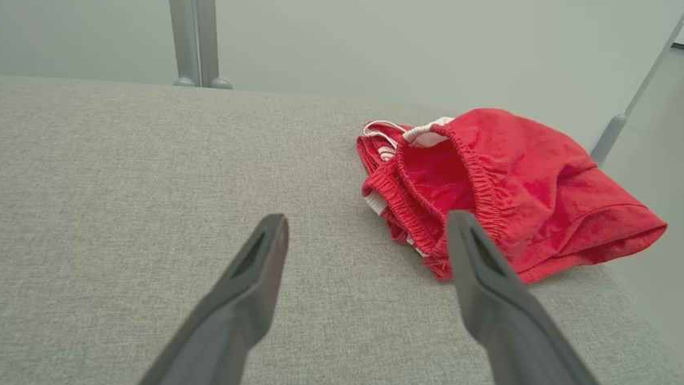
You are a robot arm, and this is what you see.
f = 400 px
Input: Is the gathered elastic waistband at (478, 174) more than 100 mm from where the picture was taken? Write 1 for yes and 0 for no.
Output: 1
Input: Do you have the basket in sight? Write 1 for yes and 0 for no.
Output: 0
